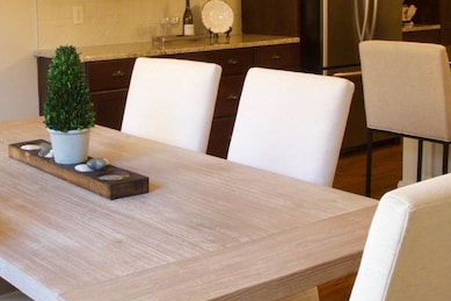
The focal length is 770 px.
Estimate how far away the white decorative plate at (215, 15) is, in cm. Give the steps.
Edges: (218, 0), (218, 36)
True span ≈ 26.3 cm
Span in pixels = 36 − 0 = 36 px
Distance from the camera = focal length × true span / span in pixels = 770 × 26.3 / 36 = 562.5 cm
